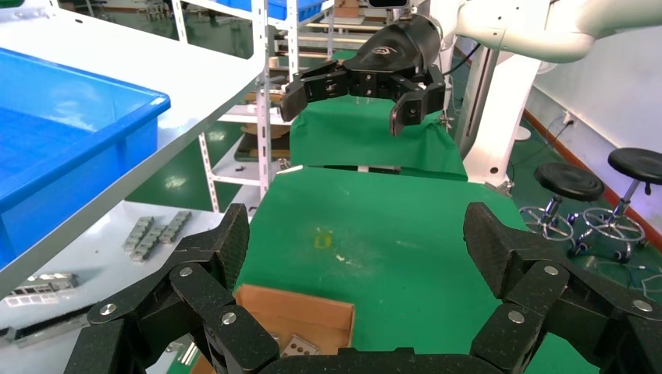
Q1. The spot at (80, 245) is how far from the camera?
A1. about 79.5 cm

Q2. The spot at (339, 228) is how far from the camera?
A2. about 73.0 cm

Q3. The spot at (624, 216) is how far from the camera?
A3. about 233.0 cm

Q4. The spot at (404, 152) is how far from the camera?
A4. about 148.4 cm

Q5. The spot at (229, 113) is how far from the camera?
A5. about 156.2 cm

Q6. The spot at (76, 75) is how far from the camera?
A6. about 36.8 cm

